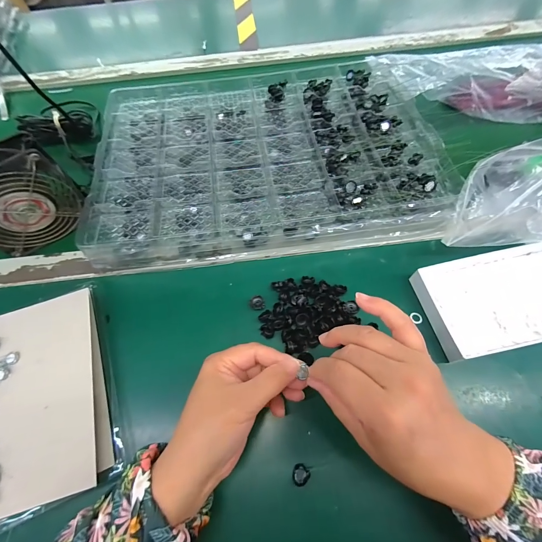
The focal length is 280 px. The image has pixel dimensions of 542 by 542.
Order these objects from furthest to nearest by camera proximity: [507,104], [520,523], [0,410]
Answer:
[507,104] → [0,410] → [520,523]

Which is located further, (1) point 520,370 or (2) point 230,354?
(1) point 520,370

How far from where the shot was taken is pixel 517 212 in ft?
0.910

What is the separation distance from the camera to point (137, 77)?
1.896ft

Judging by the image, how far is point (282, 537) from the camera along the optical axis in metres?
0.263

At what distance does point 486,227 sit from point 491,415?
18.5 centimetres

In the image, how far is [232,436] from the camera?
196 mm

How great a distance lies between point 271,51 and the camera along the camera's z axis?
581 mm

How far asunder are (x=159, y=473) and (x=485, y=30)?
916 millimetres

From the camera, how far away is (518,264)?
0.331m

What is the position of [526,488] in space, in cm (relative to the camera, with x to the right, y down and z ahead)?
(15.5, 13.2, 17.1)

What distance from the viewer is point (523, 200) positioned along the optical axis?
27.0 centimetres

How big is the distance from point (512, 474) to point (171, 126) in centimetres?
53.0

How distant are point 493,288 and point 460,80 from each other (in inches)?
14.76

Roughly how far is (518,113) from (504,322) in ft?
1.222

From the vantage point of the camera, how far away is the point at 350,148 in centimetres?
38.4

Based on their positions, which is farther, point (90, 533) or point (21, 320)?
point (21, 320)

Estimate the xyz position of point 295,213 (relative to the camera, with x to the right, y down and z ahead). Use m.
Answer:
(0.029, -0.070, 0.342)

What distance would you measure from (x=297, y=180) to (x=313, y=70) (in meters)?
0.224

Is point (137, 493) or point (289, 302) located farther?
point (289, 302)

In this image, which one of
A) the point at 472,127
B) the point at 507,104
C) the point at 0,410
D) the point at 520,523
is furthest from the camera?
the point at 472,127

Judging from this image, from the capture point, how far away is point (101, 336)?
31.3 centimetres

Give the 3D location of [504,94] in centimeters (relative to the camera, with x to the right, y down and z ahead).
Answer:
(37.6, -28.4, 45.4)
